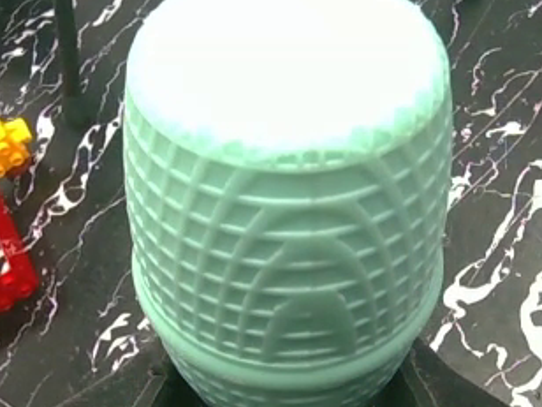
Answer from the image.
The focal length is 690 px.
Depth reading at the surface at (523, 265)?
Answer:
361 mm.
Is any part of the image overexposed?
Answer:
Yes, the top of the green object.
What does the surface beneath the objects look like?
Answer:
It is black with white veins, like marble.
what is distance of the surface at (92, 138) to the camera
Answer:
It's about 518 mm away.
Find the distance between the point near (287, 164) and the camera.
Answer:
I'd estimate 67 mm.
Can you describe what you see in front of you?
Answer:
A mint-green, rounded object with a raised grid and arch pattern fills the middle of my view, and its top is washed out to white. At the left edge there are parts of a red object and a yellow-orange object, with a dark upright post near the top left. Everything is set against a black surface with white marble-like veins.
